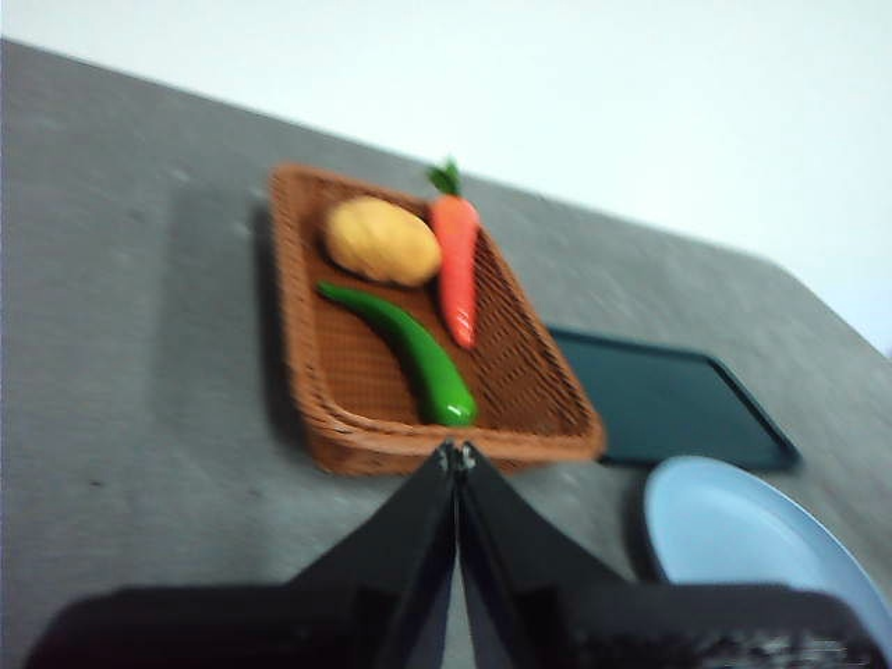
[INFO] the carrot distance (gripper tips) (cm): 38.5
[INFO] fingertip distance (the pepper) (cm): 29.5
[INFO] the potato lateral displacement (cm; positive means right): -5.8
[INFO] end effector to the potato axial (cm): 35.8
